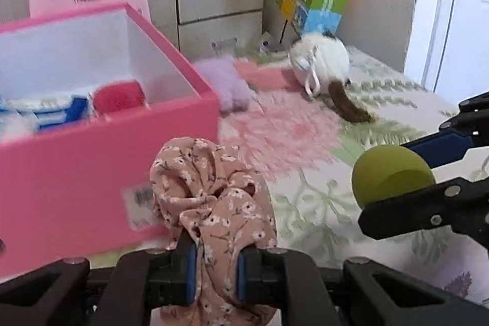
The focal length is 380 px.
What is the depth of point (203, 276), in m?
0.125
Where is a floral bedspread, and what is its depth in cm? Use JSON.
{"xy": [314, 208], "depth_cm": 29.8}
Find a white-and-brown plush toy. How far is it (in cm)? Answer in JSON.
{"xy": [324, 67], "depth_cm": 41.8}
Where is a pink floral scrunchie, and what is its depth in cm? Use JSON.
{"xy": [214, 198], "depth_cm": 14.4}
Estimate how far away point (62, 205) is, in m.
0.220
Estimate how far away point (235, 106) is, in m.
0.418
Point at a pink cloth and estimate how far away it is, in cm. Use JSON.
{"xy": [266, 77], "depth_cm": 50.0}
